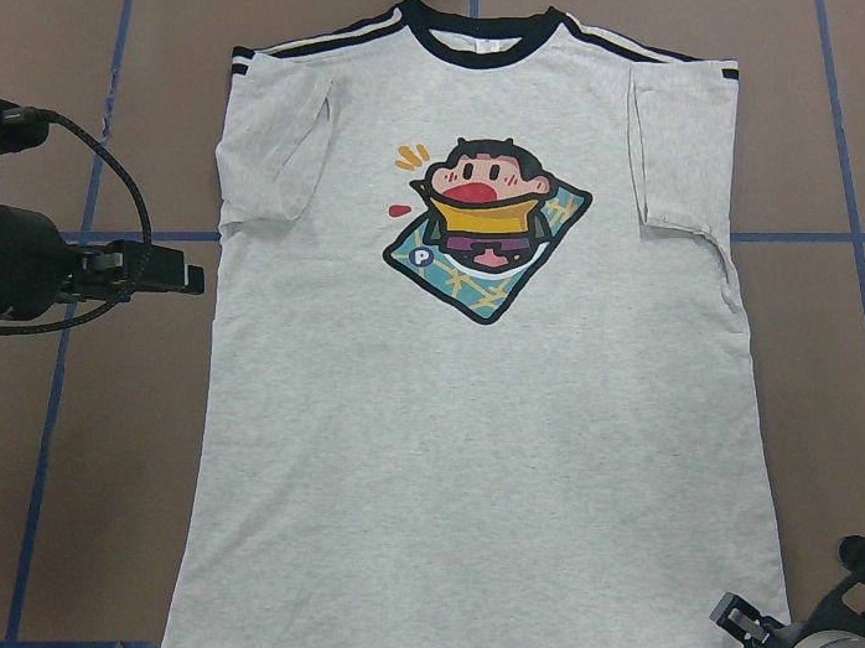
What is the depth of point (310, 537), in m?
0.787
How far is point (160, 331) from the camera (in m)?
0.858
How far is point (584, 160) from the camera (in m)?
0.931
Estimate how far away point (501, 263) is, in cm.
89.0
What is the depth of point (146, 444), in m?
0.819
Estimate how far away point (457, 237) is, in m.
0.898
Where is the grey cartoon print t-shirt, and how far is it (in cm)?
(476, 390), 83.9 cm
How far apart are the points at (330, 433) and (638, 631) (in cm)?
33.4
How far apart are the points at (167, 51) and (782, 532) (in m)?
0.826
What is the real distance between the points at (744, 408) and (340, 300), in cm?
41.0
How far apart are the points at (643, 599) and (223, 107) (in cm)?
66.7
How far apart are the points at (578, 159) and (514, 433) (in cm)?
31.1
